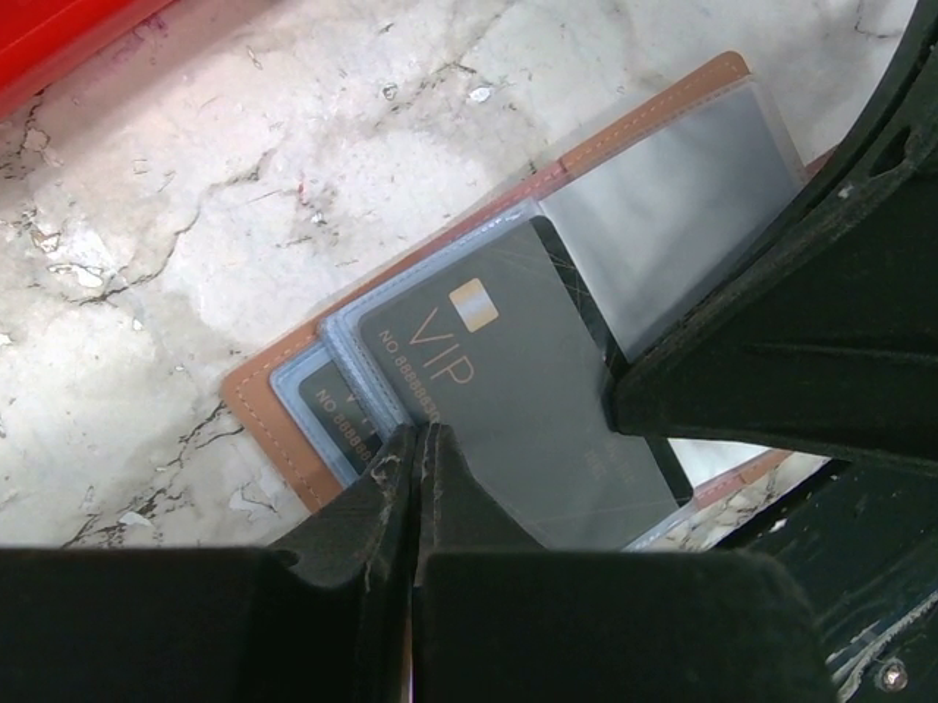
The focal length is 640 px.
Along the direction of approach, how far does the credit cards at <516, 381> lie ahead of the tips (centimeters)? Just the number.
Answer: 1.9
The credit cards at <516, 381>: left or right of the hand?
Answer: right
